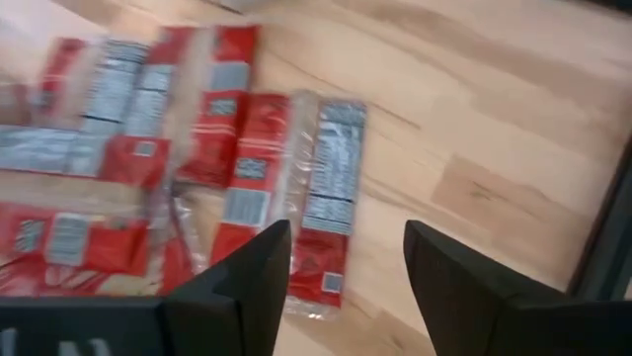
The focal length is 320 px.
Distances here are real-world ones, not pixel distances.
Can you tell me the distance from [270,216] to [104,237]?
143 mm

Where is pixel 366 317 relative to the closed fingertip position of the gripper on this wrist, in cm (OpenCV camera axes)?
(2.2, 7.0, 9.4)

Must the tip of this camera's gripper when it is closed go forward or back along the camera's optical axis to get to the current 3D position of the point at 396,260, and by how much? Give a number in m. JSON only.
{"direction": "forward", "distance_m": 0.101}

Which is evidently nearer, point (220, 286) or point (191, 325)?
point (191, 325)

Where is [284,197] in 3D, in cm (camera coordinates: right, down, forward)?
(-2.4, 1.3, 24.0)

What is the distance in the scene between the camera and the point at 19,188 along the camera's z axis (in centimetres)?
29.0

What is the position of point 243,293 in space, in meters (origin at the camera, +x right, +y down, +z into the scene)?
(-0.014, 0.022, 0.060)

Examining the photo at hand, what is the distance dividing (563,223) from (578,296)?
42 mm

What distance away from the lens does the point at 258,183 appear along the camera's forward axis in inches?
9.72

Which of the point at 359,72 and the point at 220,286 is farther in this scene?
the point at 359,72

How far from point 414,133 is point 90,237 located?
10.75 inches

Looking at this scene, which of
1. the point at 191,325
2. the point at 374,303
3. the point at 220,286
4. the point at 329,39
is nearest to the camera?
the point at 191,325

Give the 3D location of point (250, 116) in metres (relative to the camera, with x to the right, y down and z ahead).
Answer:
(-0.055, -0.052, 0.265)

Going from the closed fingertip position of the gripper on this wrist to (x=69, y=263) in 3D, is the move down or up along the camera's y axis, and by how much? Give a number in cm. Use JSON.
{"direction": "down", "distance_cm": 5.0}

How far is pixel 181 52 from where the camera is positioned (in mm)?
298

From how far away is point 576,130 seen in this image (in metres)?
0.211

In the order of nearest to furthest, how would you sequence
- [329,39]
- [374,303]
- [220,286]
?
[220,286] → [374,303] → [329,39]

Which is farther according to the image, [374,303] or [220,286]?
[374,303]

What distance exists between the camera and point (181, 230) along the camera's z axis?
24.9cm

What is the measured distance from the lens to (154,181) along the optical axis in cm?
26.3

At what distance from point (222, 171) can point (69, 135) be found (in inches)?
6.11

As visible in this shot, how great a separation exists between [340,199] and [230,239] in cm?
8.7

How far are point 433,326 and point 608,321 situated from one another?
5.1cm

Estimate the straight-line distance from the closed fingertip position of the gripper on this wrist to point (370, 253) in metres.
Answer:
0.113

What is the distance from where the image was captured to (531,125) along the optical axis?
21.8cm

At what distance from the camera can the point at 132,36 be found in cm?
32.4

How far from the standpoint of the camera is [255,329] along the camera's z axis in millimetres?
65
